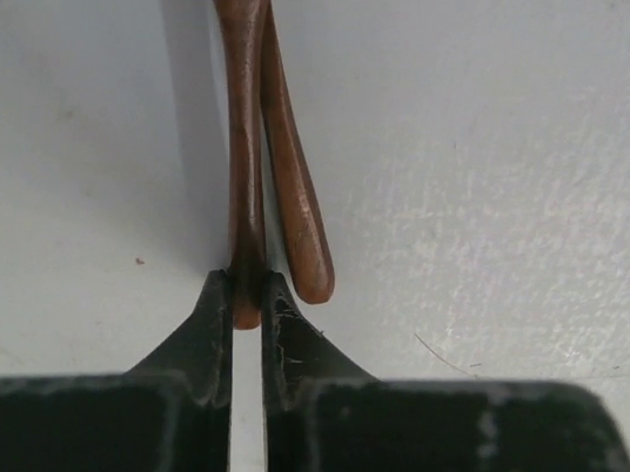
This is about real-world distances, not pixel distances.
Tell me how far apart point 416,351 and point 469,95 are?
0.09 m

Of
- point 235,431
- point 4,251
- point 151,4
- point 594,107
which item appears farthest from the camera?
point 4,251

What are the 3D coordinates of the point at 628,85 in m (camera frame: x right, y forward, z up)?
(0.068, 0.116, 0.033)

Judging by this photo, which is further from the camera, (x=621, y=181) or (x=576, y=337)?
(x=576, y=337)

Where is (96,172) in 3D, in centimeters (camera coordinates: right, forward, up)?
(-5.6, 12.3, 1.6)

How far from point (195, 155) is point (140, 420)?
0.320ft

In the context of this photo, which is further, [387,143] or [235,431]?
[387,143]

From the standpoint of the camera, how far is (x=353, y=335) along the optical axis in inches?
6.74

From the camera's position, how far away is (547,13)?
0.343 feet

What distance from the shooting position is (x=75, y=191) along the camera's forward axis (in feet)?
0.42

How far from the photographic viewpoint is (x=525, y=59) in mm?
111

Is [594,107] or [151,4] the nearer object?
[151,4]

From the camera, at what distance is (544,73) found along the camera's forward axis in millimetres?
113

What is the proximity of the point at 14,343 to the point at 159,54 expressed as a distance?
4.89 inches

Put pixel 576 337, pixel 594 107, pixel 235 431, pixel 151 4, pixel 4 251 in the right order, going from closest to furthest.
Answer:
pixel 235 431
pixel 151 4
pixel 594 107
pixel 4 251
pixel 576 337

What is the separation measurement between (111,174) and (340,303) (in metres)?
0.08

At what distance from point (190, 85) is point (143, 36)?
14 millimetres

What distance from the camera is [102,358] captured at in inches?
6.92

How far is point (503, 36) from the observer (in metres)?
0.11

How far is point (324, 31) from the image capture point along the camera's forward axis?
0.341 ft

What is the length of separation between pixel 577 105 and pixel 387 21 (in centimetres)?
4.9

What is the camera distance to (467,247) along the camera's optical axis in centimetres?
14.7

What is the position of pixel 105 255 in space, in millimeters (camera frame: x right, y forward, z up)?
(-62, 143, -6)
